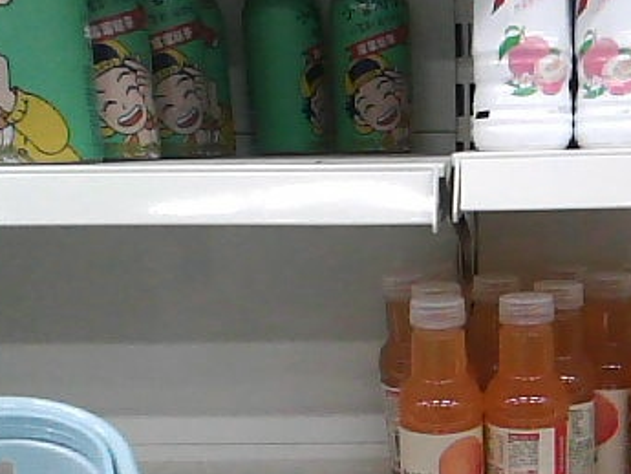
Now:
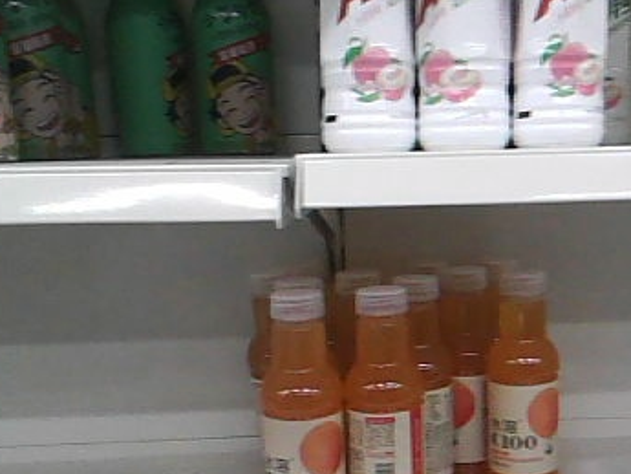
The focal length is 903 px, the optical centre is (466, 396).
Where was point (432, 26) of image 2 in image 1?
[595, 12]
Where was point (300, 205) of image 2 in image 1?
[458, 208]
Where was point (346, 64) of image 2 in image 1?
[501, 56]
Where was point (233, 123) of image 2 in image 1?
[370, 120]
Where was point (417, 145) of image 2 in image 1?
[573, 142]
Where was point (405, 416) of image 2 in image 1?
[549, 433]
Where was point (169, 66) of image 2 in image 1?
[306, 61]
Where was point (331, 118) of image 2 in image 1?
[483, 113]
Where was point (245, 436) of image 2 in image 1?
[375, 443]
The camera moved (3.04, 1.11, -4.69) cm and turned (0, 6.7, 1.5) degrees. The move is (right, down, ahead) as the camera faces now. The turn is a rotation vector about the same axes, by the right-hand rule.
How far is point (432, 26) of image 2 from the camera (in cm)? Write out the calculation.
In image 1: (595, 12)
Lens distortion: small
With the camera's turn undone = (595, 12) rotated by (0, -6.7, -1.5) degrees = (479, 14)
Parallax in x = 479 - 432 = 47 px
Pixels from centre = 479 - 466 = 13 px
Depth = (focal length * move right - pixels from centre * move ahead) / parallax = (903 * 3.04 - 13 * (-4.69)) / 47 = (2745.12 - (-60.97)) / 47 = 2806.09 / 47 = 59.7 cm
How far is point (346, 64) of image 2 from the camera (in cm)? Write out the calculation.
In image 1: (501, 56)
Lens distortion: small
With the camera's turn undone = (501, 56) rotated by (0, -6.7, -1.5) degrees = (386, 56)
Parallax in x = 386 - 346 = 40 px
Pixels from centre = 386 - 466 = -80 px
Depth = (focal length * move right - pixels from centre * move ahead) / parallax = (903 * 3.04 - (-80) * (-4.69)) / 40 = (2745.12 - 375.2) / 40 = 2369.92 / 40 = 59.2 cm
